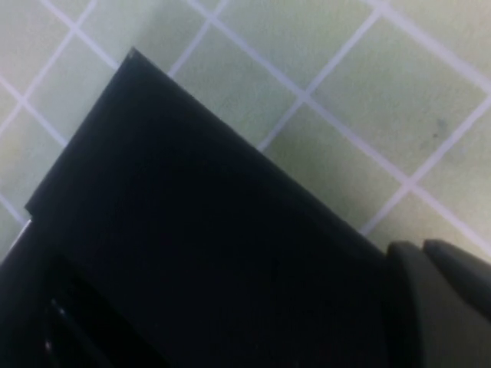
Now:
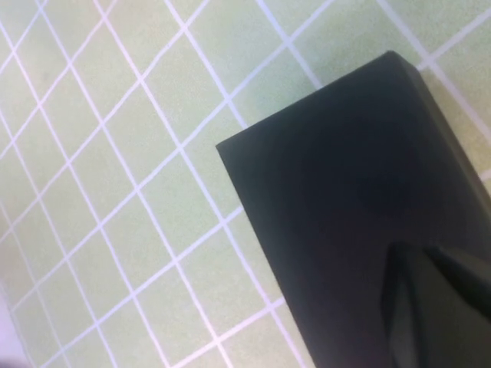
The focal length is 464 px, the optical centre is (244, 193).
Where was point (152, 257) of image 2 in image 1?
out of view
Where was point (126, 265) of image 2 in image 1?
out of view
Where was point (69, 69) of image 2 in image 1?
out of view
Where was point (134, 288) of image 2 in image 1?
out of view
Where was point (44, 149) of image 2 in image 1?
out of view
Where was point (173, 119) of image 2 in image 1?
out of view
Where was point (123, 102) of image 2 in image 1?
out of view
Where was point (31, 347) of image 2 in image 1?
out of view
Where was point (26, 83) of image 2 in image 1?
out of view
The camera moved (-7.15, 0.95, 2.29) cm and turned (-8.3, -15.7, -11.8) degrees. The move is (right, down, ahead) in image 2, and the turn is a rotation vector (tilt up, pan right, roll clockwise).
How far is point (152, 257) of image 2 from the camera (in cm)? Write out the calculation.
Match in image 1: out of view, so can't triangulate
Depth by eye ~ 26.9 cm
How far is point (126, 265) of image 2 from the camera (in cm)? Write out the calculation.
Match in image 1: out of view, so can't triangulate
Depth by eye ~ 27.9 cm
